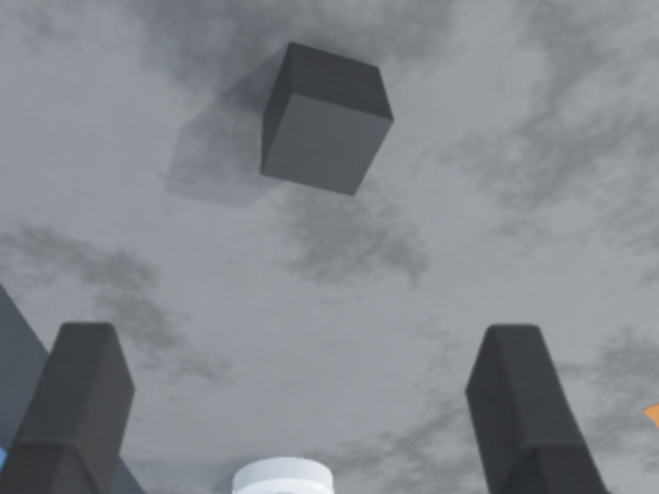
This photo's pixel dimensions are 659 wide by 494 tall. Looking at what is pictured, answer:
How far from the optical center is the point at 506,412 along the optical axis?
4.25 inches

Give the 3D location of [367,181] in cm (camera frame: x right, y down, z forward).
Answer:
(2.0, -3.7, 30.2)

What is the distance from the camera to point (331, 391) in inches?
17.98

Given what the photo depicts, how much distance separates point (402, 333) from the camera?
1.336 ft

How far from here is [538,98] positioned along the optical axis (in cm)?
27.0

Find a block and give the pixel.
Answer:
(323,120)

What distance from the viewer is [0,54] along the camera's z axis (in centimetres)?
23.0

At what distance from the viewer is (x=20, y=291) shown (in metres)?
0.347

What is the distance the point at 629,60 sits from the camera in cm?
25.8

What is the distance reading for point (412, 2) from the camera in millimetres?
228
